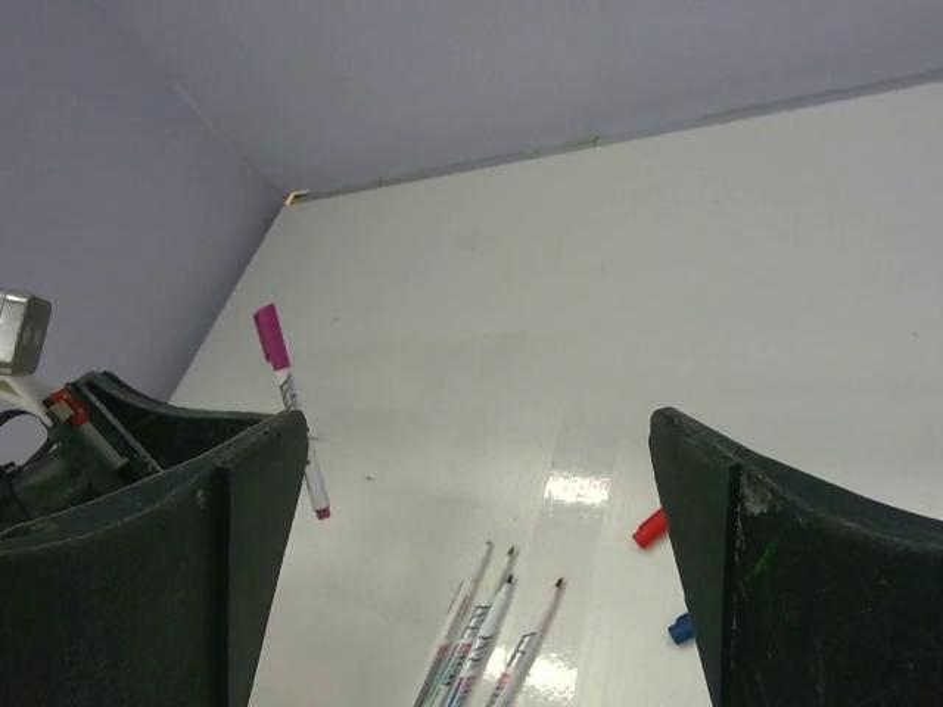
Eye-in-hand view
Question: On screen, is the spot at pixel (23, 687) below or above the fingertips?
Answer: below

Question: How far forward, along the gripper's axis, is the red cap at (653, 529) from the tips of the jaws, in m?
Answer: 0.07 metres

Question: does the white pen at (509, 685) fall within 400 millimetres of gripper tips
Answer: yes

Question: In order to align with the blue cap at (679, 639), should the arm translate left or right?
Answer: right

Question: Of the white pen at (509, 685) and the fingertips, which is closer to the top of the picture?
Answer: the fingertips

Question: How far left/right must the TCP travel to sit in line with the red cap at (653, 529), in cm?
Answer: 11 centimetres to the right

